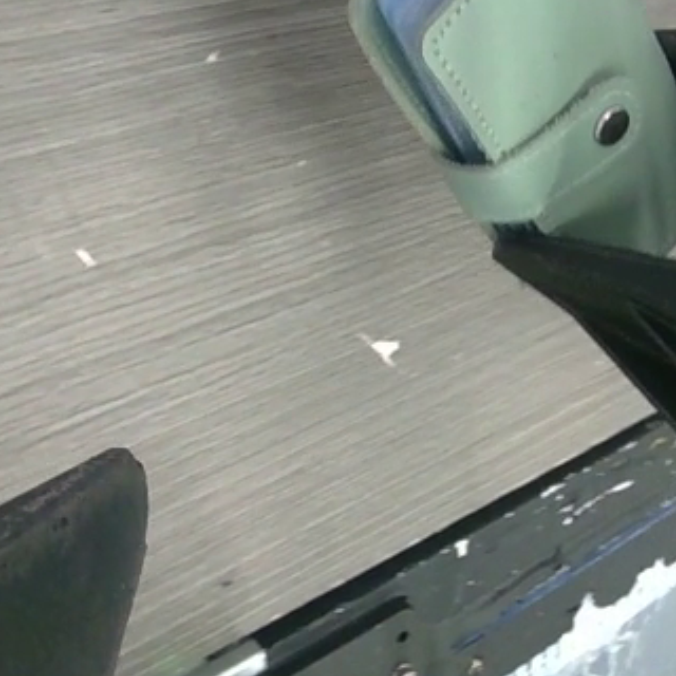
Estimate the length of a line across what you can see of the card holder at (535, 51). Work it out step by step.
Real span ≈ 6.1 cm
Edges: (407, 116), (645, 18)
Apparent span = √((645 - 407)² + (116 - 18)²) = 257 px
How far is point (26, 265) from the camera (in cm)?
25.6
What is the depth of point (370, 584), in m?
0.395
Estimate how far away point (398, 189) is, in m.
0.327
